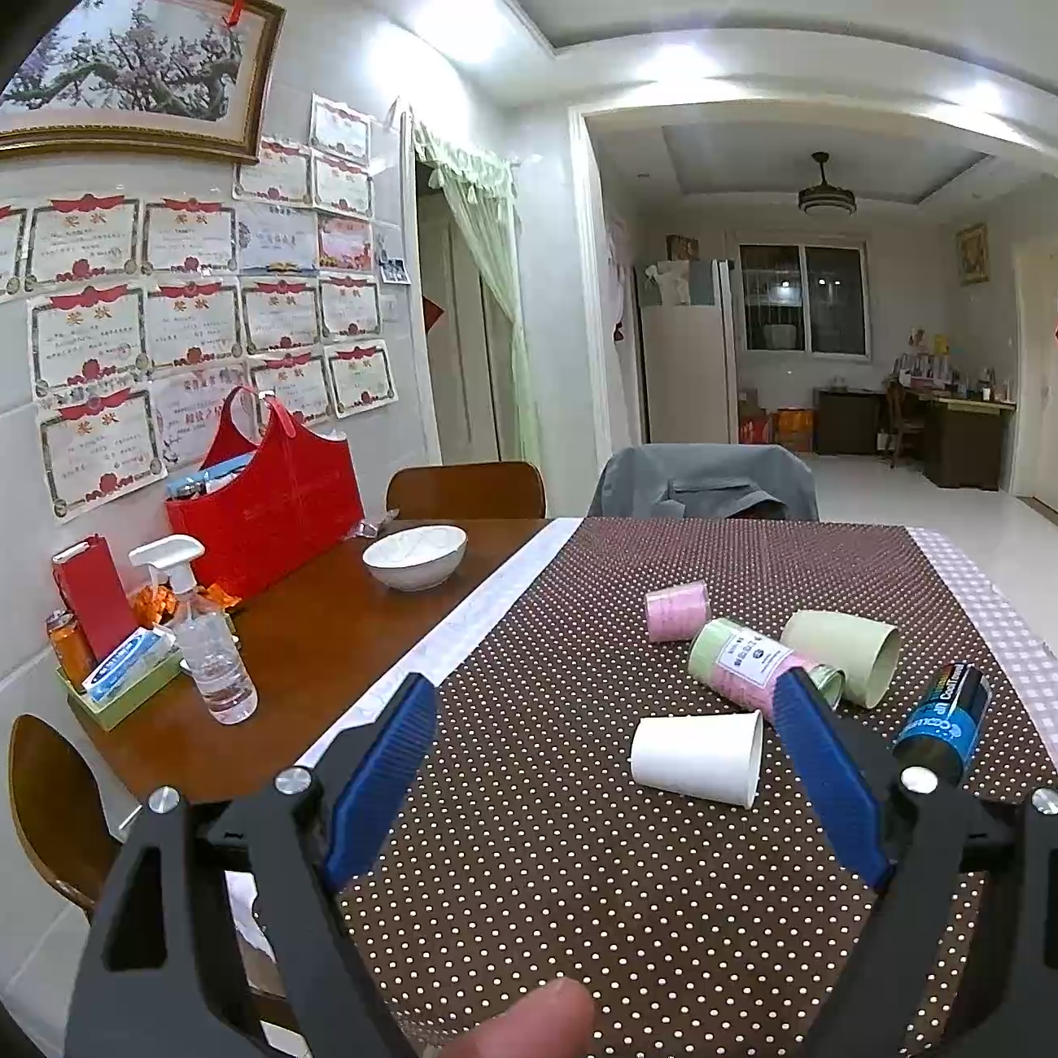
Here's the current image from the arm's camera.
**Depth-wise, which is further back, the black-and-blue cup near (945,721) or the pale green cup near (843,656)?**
pale green cup

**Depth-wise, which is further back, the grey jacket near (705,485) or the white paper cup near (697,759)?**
grey jacket

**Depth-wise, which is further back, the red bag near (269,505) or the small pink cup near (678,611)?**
red bag

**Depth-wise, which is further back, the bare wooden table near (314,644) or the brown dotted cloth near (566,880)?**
bare wooden table

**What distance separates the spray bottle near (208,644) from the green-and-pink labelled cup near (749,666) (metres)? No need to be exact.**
0.54

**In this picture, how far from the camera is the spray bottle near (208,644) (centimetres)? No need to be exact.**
40

